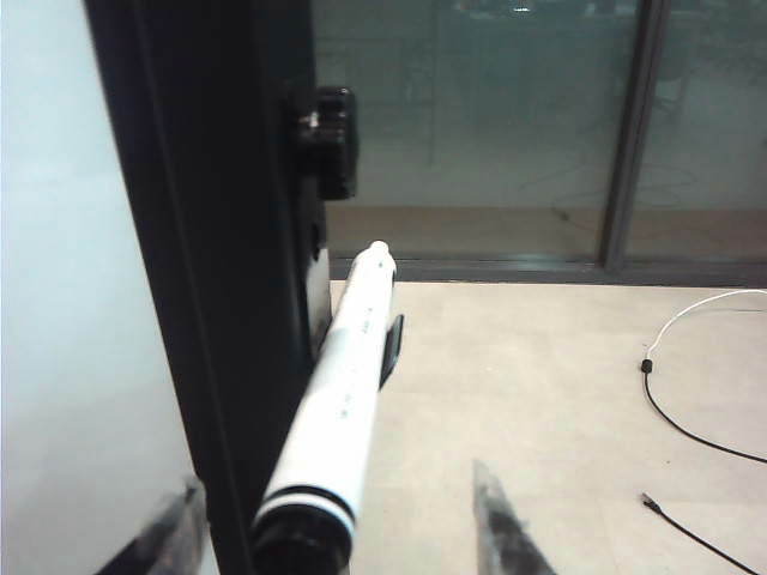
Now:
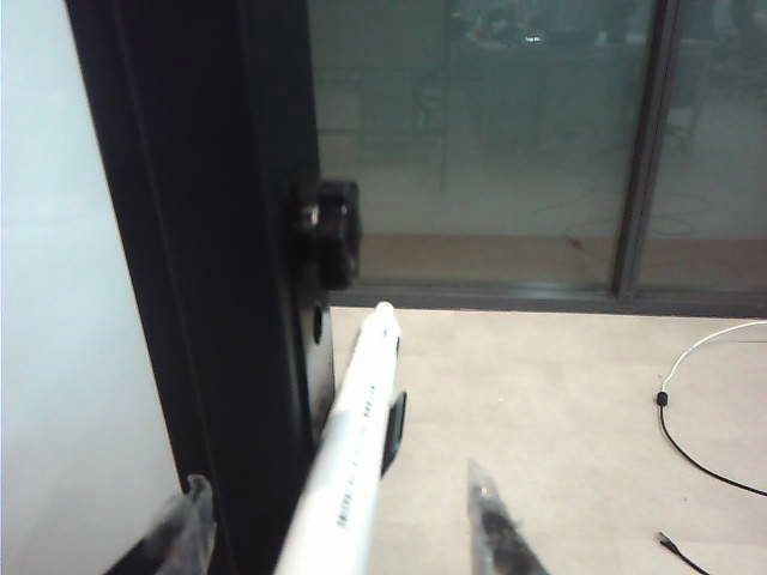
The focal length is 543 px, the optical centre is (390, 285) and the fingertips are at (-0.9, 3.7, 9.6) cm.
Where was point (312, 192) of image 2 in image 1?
[310, 100]
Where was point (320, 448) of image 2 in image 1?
[320, 359]
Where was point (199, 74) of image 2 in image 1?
out of view
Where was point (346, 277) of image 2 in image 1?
[346, 187]
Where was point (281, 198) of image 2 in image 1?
[280, 102]
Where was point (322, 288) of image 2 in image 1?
[321, 200]
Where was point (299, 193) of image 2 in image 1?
[296, 105]
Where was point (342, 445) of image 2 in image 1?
[341, 354]
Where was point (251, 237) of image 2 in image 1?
[250, 141]
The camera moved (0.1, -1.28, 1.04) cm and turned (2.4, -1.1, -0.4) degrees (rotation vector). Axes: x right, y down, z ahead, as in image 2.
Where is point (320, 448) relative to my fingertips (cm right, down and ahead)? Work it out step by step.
Same point in image 1: (320, 359)
Lens distortion: small
With the camera's turn undone = (320, 359) rotated by (-2.4, 1.1, 0.4) degrees = (330, 382)
Shift in y = 382 - 448 = -66 px
Pixels from centre = 382 - 285 = 97 px
Depth = (focal length * move down - pixels from centre * move ahead) / shift = (543 * (-1.28) - 97 * 1.04) / (-66) = (-695.04 - 100.88) / (-66) = -795.92 / (-66) = 12.1 cm
Right of the camera = (x - centre x) * depth / focal length = (320 - 390) * 12.1 / 543 = -1.6 cm
Down from the camera = (y - centre y) * depth / focal length = (448 - 285) * 12.1 / 543 = 3.6 cm
Offset = (right, down, depth) - fingertips = (-1.6, 3.6, 12.1) - (-0.9, 3.7, 9.6) = (-0.7, -0.1, 2.5) cm
Is that point where the fingertips would close? no
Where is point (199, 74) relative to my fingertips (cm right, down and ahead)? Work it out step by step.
Same point in image 1: out of view, so can't triangulate
Depth ≈ 8.2 cm
Right of the camera = (x - centre x) * depth / focal length = (199 - 390) * 8.2 / 543 = -2.9 cm
Down from the camera = (y - centre y) * depth / focal length = (74 - 285) * 8.2 / 543 = -3.2 cm
Offset = (right, down, depth) - fingertips = (-2.9, -3.2, 8.2) - (-0.9, 3.7, 9.6) = (-2.0, -6.9, -1.4) cm
Is that point where the fingertips would close? no
